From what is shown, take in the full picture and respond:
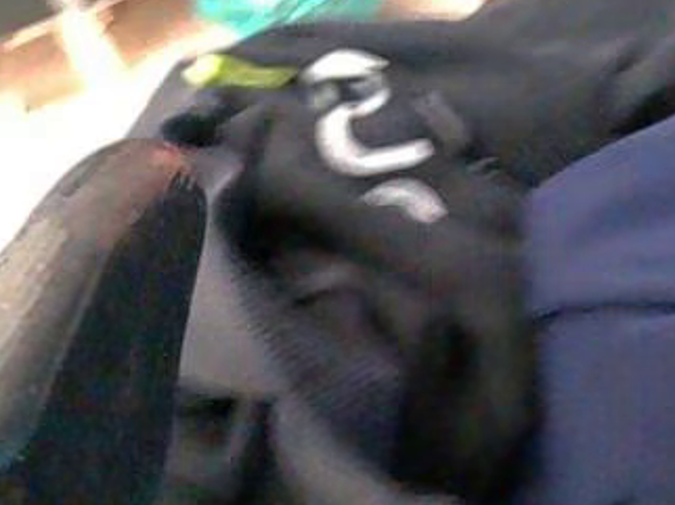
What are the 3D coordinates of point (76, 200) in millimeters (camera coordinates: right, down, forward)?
(-24, -5, 80)

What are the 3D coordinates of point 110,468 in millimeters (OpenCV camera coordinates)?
(-18, 18, 72)

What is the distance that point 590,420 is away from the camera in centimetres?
18.4

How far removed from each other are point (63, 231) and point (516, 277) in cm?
16.0

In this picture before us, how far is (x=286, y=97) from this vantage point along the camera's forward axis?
258 millimetres

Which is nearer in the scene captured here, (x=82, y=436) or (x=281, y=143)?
(x=82, y=436)

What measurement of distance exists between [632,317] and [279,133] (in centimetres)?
11.3

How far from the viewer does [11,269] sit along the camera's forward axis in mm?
72

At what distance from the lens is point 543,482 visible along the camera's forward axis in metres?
0.19

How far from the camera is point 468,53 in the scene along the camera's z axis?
0.893ft

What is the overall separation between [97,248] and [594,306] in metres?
0.15

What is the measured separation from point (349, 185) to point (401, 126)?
0.098ft

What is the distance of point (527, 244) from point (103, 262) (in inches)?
6.69

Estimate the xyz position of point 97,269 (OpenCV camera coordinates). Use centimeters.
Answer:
(-2.0, 0.1, 7.2)

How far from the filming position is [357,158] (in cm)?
24.6

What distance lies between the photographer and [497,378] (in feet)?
0.66

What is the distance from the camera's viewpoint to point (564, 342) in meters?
0.20

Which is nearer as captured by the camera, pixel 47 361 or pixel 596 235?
pixel 47 361

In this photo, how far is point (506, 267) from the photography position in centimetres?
22.0

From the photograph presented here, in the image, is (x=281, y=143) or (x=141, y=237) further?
(x=281, y=143)
